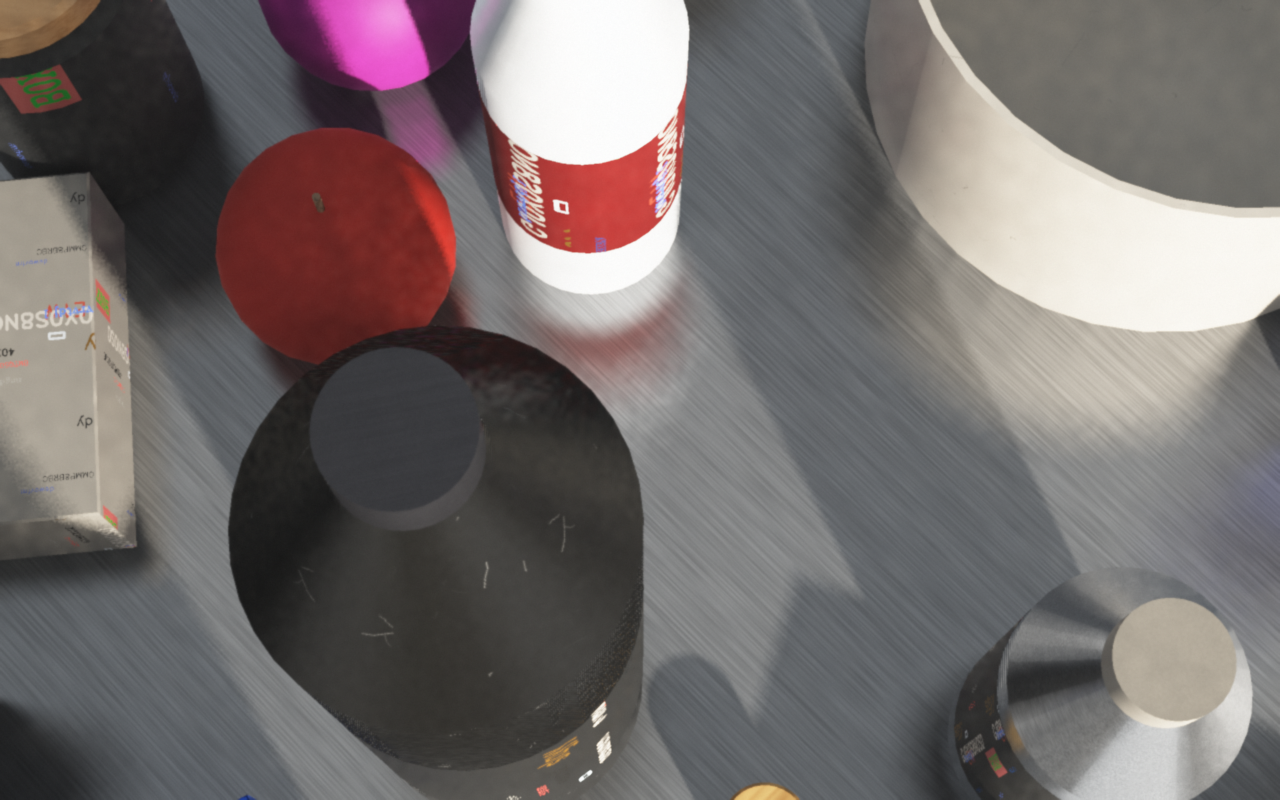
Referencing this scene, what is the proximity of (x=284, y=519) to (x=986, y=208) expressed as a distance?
0.313 metres

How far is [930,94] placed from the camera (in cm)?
64.1

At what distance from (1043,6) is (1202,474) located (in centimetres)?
17.0

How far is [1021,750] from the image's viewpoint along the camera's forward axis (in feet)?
1.848

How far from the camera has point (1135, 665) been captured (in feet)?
1.686

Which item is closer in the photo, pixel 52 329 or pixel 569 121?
pixel 569 121

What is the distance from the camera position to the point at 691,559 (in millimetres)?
685

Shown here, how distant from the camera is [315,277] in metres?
0.642

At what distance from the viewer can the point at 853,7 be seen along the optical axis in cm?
73.7

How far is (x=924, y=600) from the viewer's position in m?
0.682

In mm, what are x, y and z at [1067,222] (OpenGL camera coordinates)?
(127, 53, -634)

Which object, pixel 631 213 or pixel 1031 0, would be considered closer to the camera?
pixel 631 213

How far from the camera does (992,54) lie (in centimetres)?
72.8

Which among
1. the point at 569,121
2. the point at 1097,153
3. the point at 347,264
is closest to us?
the point at 569,121

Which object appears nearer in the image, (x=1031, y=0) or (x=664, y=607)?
(x=664, y=607)

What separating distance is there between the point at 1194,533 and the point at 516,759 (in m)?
0.276

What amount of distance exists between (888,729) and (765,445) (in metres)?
0.099

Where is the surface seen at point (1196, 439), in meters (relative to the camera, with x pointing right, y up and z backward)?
(0.182, -0.013, -0.696)

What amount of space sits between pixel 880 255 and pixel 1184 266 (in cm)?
11.1

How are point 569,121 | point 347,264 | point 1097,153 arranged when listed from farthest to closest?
point 1097,153
point 347,264
point 569,121

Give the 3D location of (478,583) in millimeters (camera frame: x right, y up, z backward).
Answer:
(-31, -35, -408)

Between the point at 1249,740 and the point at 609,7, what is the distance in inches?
12.38

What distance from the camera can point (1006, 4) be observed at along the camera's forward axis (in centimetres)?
73.3
